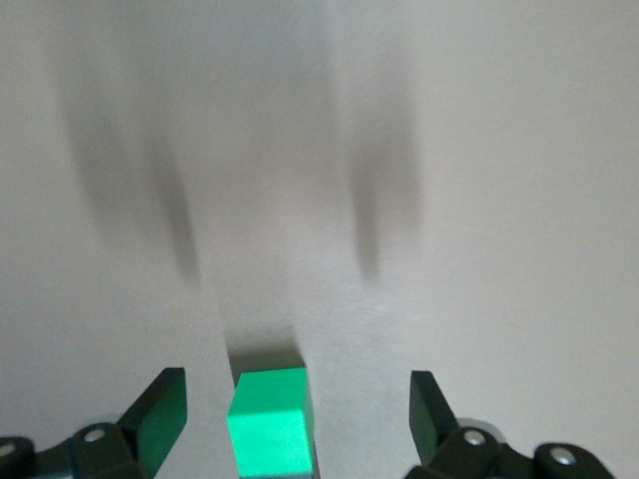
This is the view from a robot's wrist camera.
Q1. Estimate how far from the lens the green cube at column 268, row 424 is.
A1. 183 mm

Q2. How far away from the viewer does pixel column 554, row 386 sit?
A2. 226 mm

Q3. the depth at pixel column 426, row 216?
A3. 205 mm

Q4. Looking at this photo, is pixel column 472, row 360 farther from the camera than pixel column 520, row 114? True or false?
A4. True

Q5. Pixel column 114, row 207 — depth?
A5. 198 mm

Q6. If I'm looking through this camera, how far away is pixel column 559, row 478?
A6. 90 mm

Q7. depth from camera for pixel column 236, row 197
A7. 201 mm

